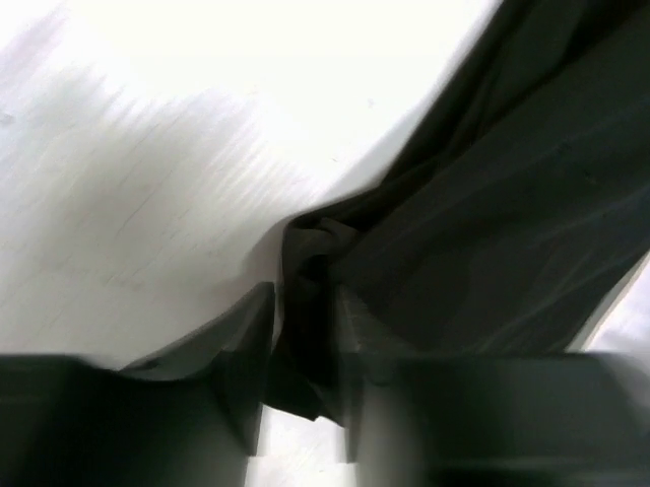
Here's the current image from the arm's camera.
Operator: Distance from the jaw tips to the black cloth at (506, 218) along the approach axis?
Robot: 5.8 centimeters
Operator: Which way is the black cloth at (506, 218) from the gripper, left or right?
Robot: Right
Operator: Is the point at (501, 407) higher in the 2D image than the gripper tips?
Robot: No
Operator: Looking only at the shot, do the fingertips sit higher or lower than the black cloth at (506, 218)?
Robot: Lower
